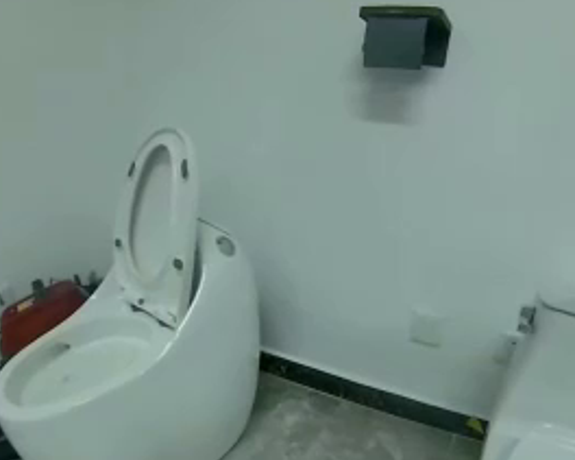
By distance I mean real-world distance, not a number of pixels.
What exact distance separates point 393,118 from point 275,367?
0.939 meters

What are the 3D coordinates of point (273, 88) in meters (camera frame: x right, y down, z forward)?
(-0.056, -0.415, 1.040)

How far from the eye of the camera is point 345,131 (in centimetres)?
91.8

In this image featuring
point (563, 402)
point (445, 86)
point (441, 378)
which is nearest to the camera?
point (563, 402)

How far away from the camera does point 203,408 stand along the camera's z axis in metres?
0.746

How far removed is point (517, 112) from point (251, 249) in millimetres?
888

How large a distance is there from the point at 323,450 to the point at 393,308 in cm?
48.5

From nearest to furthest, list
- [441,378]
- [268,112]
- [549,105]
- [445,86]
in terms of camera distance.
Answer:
[549,105], [445,86], [441,378], [268,112]

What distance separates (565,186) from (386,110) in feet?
1.552

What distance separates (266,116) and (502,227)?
744 mm

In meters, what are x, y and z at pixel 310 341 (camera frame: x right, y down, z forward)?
(0.065, 0.373, 1.107)

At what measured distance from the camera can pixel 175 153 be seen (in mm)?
788

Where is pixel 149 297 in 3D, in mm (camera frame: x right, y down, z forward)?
(-353, 151, 864)

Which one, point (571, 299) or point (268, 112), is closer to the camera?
point (571, 299)

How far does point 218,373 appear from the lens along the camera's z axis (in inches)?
30.52

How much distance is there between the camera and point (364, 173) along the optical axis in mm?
898

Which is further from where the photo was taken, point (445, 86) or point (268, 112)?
point (268, 112)

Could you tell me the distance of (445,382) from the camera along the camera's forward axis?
2.703 feet

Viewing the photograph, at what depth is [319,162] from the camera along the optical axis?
979 millimetres

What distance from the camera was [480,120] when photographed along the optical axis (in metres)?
0.703

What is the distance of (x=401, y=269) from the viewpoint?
86.8cm

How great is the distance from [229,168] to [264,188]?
0.520 ft

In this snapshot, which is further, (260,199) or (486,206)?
(260,199)
